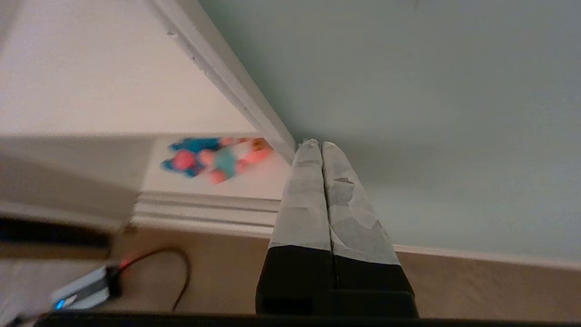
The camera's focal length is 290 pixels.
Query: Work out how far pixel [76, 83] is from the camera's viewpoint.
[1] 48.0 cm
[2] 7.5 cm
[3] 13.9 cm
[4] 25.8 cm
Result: [1]
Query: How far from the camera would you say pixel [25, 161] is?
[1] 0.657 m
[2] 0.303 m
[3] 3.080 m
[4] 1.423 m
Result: [1]
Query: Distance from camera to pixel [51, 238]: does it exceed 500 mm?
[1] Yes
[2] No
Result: [1]
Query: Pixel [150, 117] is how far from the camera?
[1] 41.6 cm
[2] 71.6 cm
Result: [1]
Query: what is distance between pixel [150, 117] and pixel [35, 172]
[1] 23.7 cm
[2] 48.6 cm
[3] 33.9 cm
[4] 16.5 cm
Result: [2]
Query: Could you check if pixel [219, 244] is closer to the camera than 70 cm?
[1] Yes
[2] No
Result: [2]
